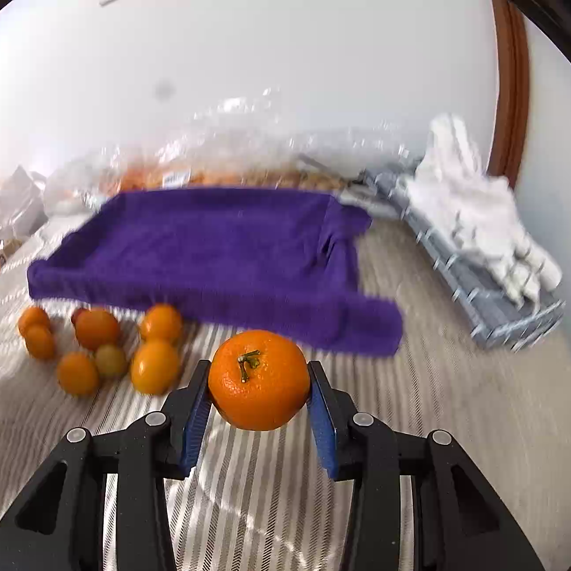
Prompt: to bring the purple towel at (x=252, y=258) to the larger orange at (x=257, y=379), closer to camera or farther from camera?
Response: closer

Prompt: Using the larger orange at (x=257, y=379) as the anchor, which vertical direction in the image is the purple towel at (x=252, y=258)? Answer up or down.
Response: up

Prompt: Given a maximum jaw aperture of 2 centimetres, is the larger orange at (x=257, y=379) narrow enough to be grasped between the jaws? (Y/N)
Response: N

